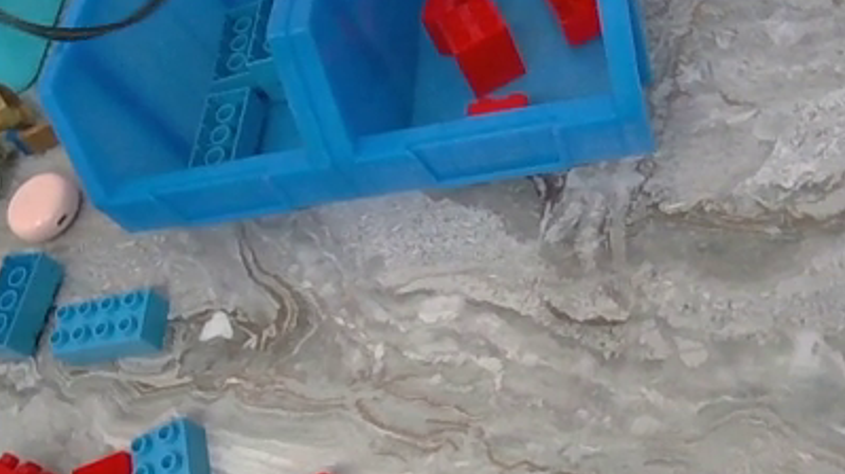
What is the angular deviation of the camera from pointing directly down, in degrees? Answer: 39
